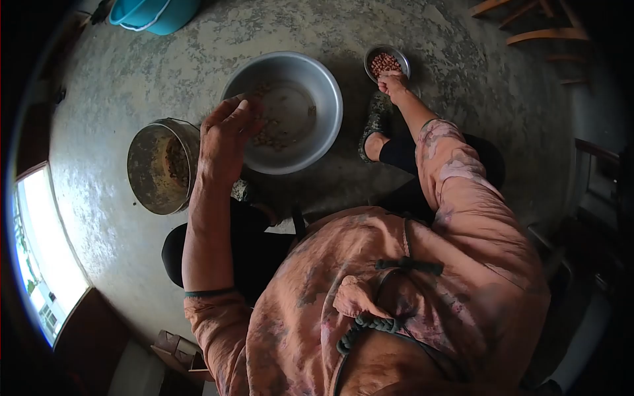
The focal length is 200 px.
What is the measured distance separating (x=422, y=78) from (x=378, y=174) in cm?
43.8

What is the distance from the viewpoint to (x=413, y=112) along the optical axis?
0.369m

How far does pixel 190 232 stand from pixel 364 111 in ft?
2.074

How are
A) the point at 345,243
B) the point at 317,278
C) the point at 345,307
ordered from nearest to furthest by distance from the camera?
the point at 345,307 → the point at 317,278 → the point at 345,243

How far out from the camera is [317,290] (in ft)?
0.726

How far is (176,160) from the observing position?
57.4 centimetres

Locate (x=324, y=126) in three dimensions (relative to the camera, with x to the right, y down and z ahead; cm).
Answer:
(0.3, -21.5, 58.7)

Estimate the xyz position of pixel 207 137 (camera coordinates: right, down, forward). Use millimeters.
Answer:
(-142, -73, 209)

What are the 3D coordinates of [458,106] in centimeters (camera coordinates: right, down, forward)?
(58.7, -40.0, 67.2)

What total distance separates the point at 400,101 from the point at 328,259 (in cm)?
37.8

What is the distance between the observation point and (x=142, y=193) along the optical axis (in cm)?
43.4

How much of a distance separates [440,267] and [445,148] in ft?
0.657

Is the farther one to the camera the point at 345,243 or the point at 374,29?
the point at 374,29

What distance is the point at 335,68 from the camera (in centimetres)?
59.7

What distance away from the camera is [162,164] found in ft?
1.829

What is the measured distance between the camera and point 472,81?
2.103ft

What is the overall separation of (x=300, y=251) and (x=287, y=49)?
657 millimetres

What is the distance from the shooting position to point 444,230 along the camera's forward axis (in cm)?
24.1

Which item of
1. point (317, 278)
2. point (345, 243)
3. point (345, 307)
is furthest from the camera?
point (345, 243)

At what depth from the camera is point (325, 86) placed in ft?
1.737

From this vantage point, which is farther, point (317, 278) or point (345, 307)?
point (317, 278)

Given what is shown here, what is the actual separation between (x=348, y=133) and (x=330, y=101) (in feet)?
0.518
